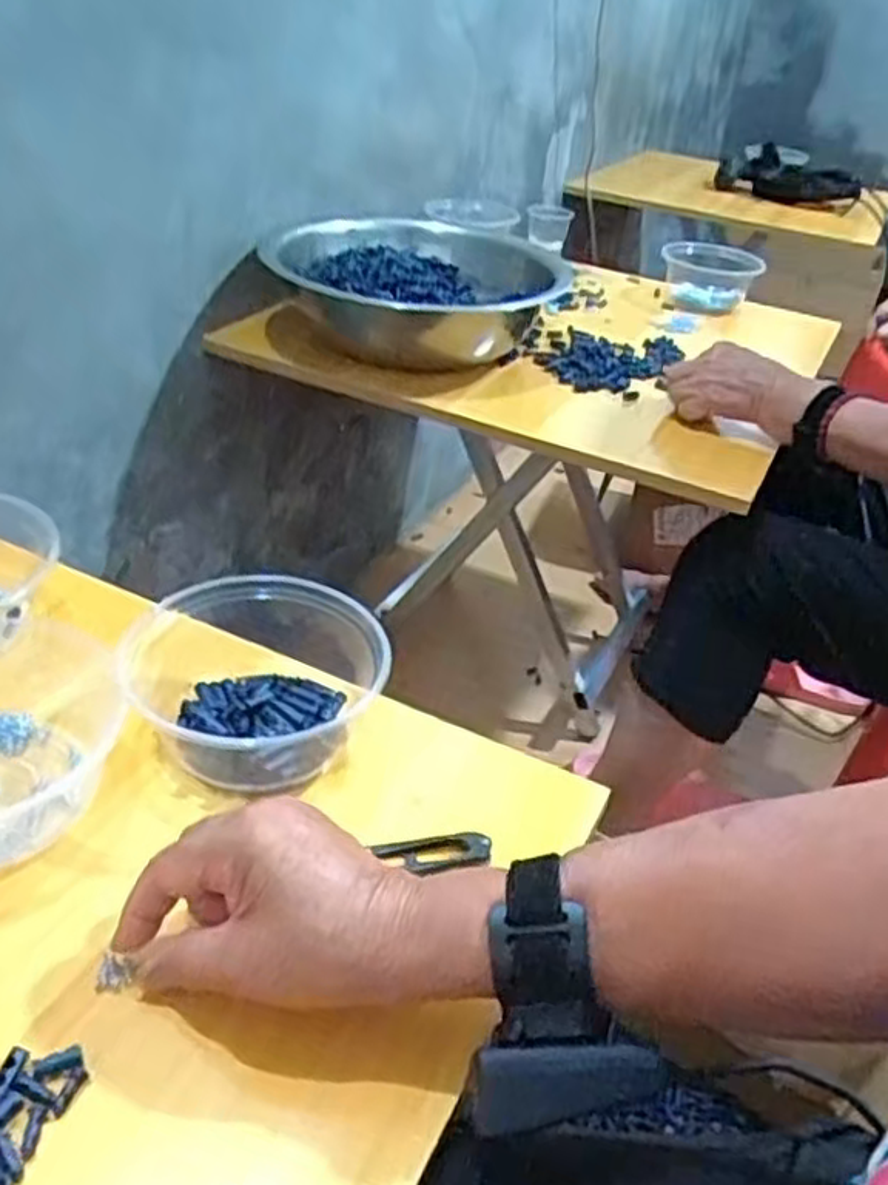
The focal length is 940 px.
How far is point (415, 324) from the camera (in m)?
0.933
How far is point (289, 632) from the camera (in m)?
0.485
